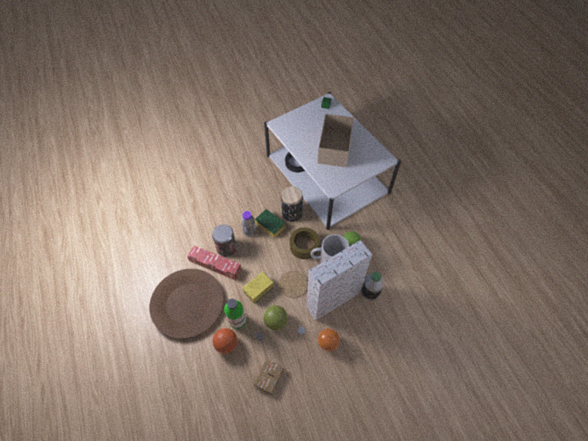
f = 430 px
Question: Camera distance of the sponge at [270, 223]? Answer in a sentence.
Answer: The sponge at [270, 223] appears at a camera distance of 1.59 m.

Question: Camera distance of the spot at [216, 382]? Answer in a sentence.
Answer: The spot at [216, 382] appears at a camera distance of 1.32 m.

Question: Camera distance of the can at [224, 240]? Answer in a sentence.
Answer: The can at [224, 240] appears at a camera distance of 1.46 m.

